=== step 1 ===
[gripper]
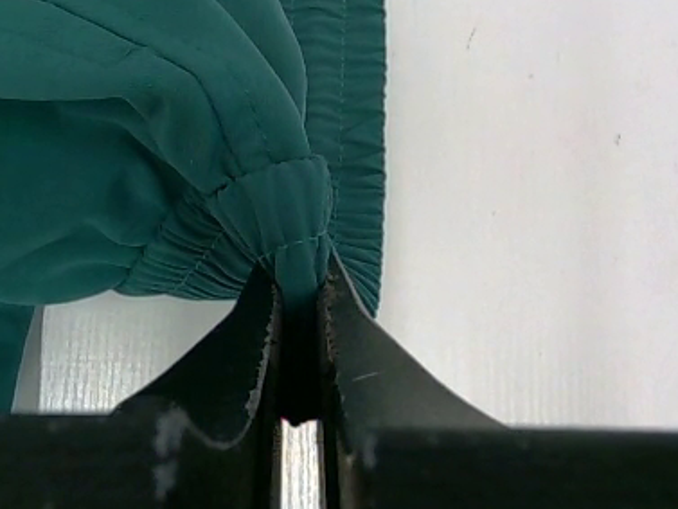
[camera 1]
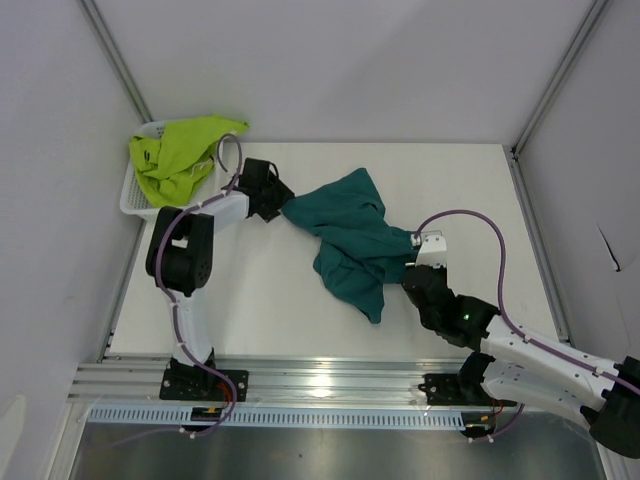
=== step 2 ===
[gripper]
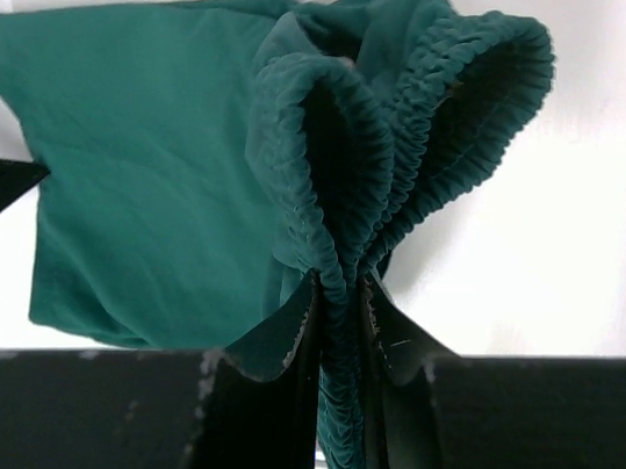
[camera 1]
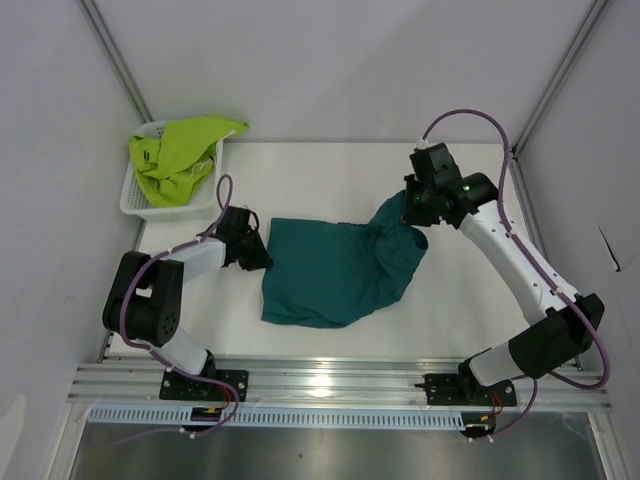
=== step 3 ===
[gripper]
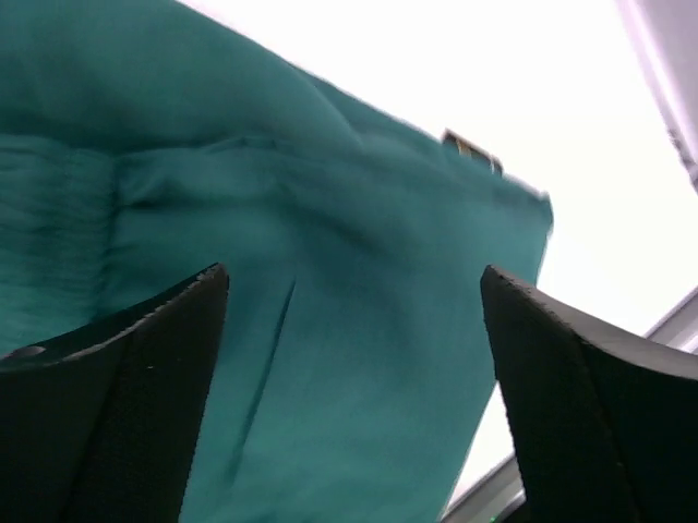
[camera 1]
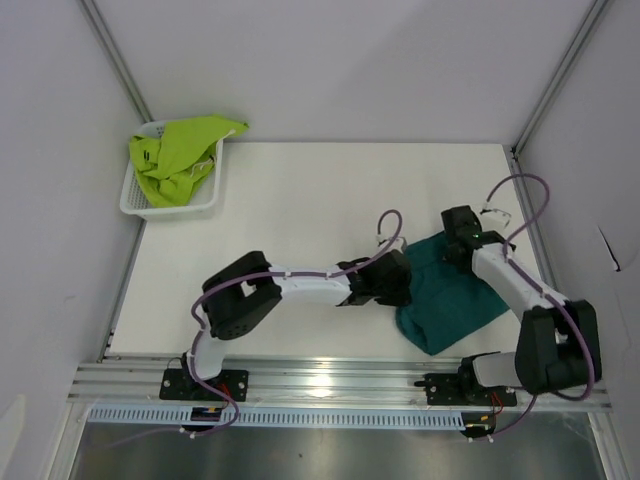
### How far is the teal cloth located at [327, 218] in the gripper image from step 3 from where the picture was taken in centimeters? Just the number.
22.5

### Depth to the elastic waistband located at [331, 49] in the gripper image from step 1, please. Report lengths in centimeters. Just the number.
28.3

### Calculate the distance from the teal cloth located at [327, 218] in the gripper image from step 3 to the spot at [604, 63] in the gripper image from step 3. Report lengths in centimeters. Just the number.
21.9

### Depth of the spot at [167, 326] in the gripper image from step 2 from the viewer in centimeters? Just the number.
43.0

